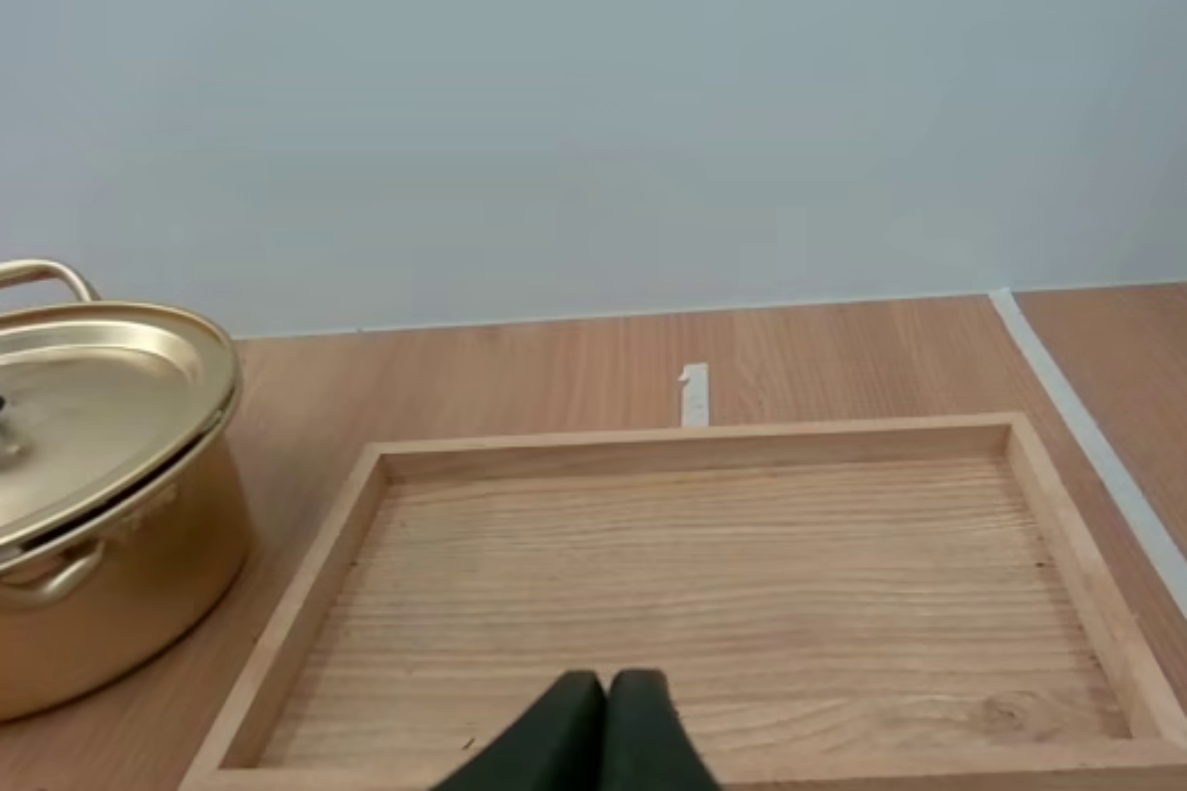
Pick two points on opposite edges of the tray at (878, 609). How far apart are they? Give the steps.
Actual span ≈ 26.2 cm
Edge pixels: (255, 648), (1132, 616)
Apparent span = √((1132 - 255)² + (648 - 616)²) = 878 px
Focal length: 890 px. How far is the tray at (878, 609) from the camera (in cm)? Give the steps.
Distance = focal length × actual span / apparent span = 890 × 26.2 / 878 = 26.6 cm
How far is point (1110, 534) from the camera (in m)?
0.319
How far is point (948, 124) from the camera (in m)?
0.426
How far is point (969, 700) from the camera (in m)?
0.255
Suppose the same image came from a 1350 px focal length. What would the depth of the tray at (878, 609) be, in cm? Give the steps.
Distance = focal length × actual span / apparent span = 1350 × 26.2 / 878 = 40.3 cm
